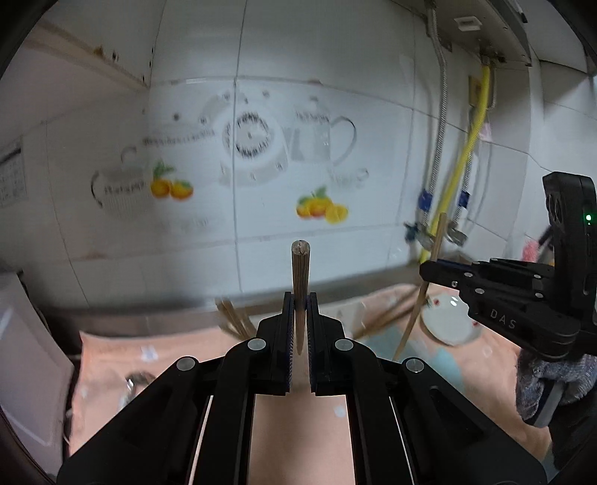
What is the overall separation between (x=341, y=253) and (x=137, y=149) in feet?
1.32

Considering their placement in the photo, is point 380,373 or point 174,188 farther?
point 174,188

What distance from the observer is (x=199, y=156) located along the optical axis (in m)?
0.28

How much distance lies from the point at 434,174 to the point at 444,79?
200mm

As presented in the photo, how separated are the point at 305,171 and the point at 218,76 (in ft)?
0.65

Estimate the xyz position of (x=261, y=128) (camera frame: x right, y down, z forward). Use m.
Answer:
(-0.056, -0.159, 0.296)

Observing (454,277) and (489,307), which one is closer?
(489,307)

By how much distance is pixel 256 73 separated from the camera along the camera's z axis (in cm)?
25.5

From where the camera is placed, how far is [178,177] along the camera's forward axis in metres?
0.28

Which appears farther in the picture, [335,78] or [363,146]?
[363,146]

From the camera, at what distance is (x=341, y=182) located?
1.242ft

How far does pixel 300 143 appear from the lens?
325mm

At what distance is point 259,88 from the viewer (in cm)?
26.7

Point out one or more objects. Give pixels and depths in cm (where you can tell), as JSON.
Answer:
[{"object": "peach cloth", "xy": [291, 429], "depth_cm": 27.4}, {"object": "wooden chopstick", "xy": [300, 284]}]

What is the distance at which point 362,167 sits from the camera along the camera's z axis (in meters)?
0.38

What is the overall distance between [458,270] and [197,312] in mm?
383

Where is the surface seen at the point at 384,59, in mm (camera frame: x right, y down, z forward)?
(151, -324, 295)

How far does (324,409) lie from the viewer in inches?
12.28
